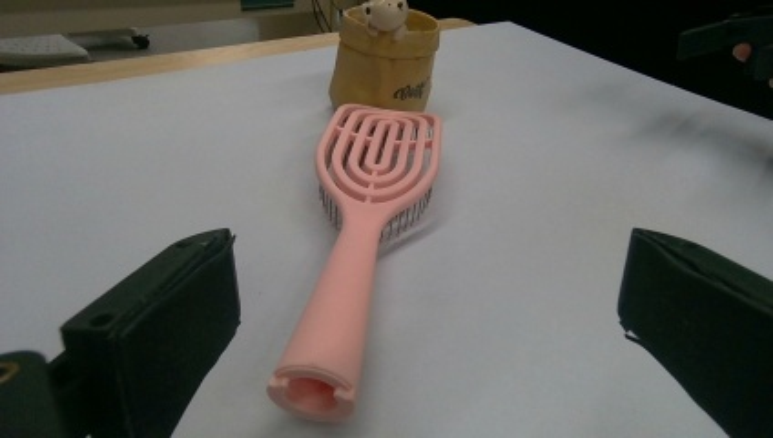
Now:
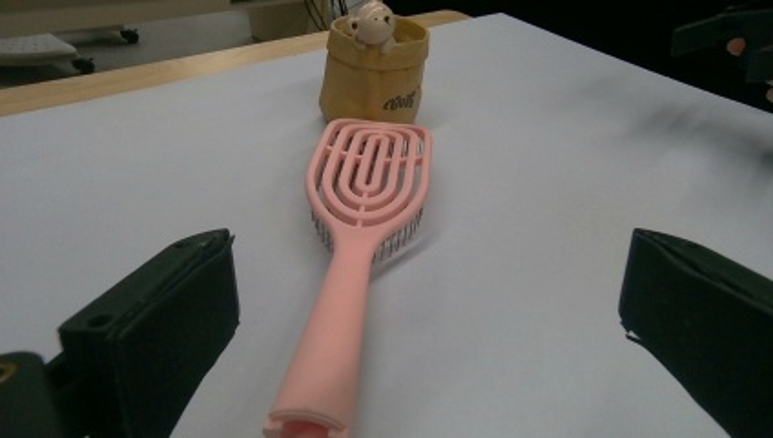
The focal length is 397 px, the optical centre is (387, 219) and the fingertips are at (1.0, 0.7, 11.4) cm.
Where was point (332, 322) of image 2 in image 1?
[339, 288]
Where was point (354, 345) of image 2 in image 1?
[361, 315]
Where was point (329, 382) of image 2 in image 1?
[335, 343]
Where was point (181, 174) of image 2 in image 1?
[188, 156]
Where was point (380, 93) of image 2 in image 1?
[390, 82]
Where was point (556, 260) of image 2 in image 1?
[562, 249]
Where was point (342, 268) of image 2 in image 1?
[350, 241]
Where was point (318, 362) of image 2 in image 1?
[324, 325]
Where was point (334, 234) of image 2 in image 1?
[343, 209]
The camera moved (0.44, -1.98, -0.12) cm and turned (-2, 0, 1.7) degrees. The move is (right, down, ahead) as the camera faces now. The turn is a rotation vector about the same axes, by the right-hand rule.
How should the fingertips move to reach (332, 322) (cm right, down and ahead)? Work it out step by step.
Same point in image 1: (339, 288)
Lens distortion: small
Without the rotation = (339, 288) rotated by (2, 0, -1.7) degrees = (341, 275)
Parallax in y = 275 − 322 = -47 px
Pixels from centre = 275 − 219 = 56 px
Depth = (focal length × move down − pixels from centre × move ahead) ÷ parallax = (397 × (-1.98) − 56 × (-0.12)) ÷ (-47) = (-786.06 − (-6.72)) ÷ (-47) = -779.34 ÷ (-47) = 16.6 cm
Right of the camera = (x − centre x) × depth ÷ focal length = (332 − 387) × 16.6 ÷ 397 = -2.3 cm
Down from the camera = (y − centre y) × depth ÷ focal length = (322 − 219) × 16.6 ÷ 397 = 4.3 cm
From the fingertips = (right, down, depth) − fingertips = (-2.3, 4.3, 16.6) − (1.0, 0.7, 11.4) = (-3.3, 3.6, 5.2) cm
Between the fingers? no
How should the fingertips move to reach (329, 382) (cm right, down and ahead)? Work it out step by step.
Same point in image 1: (335, 343)
Lens distortion: small
Without the rotation = (335, 343) rotated by (2, 0, -1.7) degrees = (339, 329)
Parallax in y = 329 − 382 = -53 px
Pixels from centre = 329 − 219 = 110 px
Depth = (focal length × move down − pixels from centre × move ahead) ÷ parallax = (397 × (-1.98) − 110 × (-0.12)) ÷ (-53) = (-786.06 − (-13.2)) ÷ (-53) = -772.86 ÷ (-53) = 14.6 cm
Right of the camera = (x − centre x) × depth ÷ focal length = (329 − 387) × 14.6 ÷ 397 = -2.1 cm
Down from the camera = (y − centre y) × depth ÷ focal length = (382 − 219) × 14.6 ÷ 397 = 6.0 cm
From the fingertips = (right, down, depth) − fingertips = (-2.1, 6.0, 14.6) − (1.0, 0.7, 11.4) = (-3.1, 5.3, 3.2) cm
Between the fingers? no
